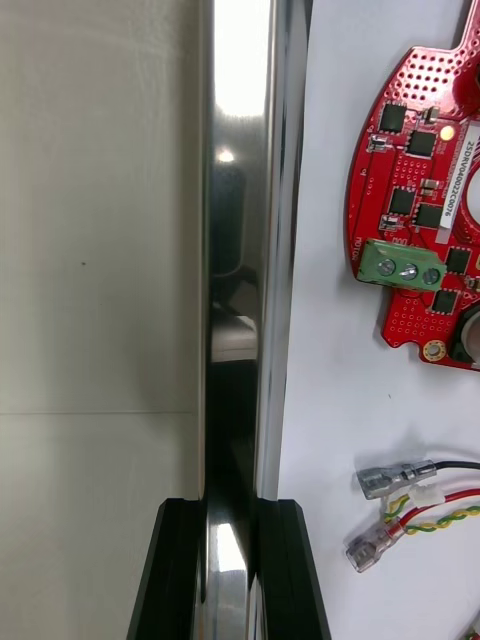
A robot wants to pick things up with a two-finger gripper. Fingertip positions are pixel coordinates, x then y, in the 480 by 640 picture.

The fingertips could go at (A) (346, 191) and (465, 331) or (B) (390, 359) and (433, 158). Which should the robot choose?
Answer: B

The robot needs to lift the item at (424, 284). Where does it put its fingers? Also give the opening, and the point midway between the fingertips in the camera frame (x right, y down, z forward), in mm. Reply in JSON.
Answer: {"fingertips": [[385, 323], [414, 201]], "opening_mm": 34, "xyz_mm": [46, -15, 108]}

